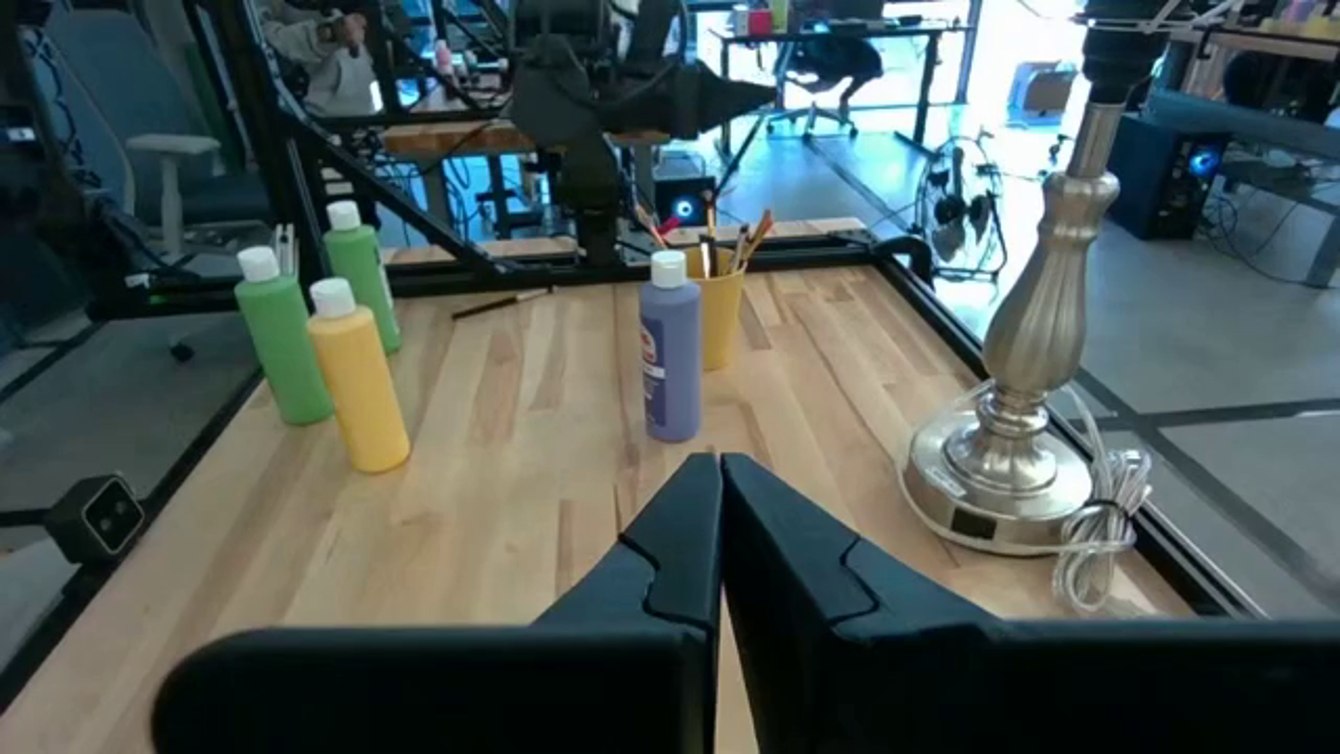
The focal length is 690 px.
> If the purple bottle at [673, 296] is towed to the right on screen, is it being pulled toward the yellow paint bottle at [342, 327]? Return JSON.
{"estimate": "no"}
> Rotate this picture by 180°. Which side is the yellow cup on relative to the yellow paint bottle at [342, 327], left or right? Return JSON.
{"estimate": "left"}
